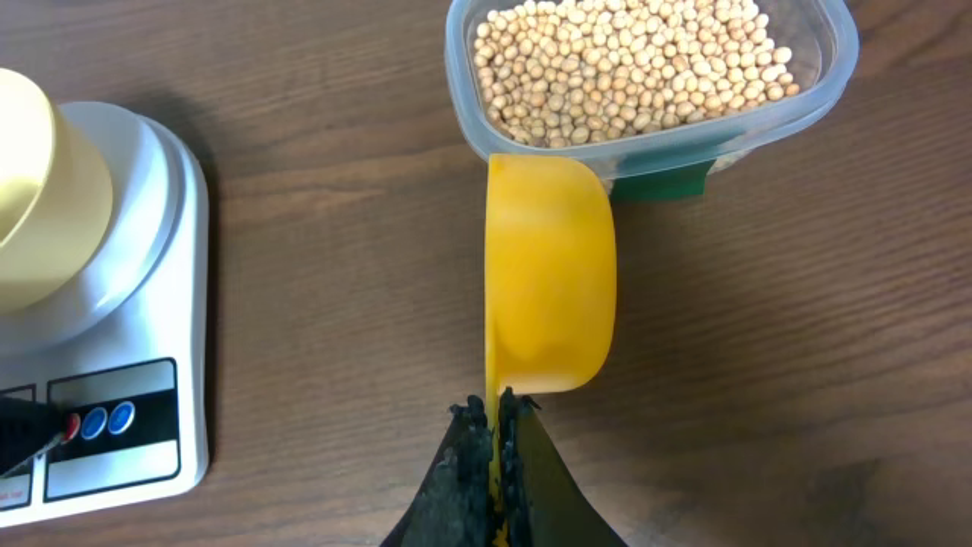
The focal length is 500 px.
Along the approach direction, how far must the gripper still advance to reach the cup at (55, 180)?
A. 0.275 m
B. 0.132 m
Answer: B.
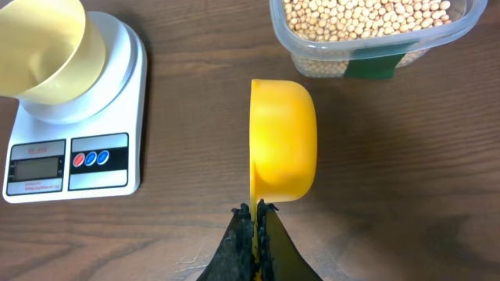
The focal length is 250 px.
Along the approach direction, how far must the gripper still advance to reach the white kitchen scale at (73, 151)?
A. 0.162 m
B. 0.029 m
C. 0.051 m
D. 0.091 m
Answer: A.
